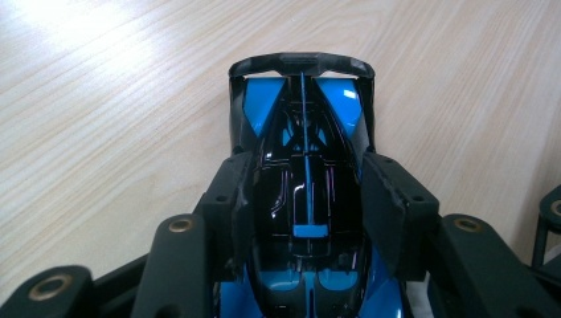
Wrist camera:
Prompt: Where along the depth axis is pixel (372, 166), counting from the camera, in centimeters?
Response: 8.5

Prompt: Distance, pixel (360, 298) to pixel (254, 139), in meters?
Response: 0.067

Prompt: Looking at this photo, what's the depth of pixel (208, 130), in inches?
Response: 6.2

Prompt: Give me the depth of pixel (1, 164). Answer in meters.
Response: 0.144

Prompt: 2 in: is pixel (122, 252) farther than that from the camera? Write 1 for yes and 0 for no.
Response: 1

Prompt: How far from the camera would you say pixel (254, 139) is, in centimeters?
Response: 11.0

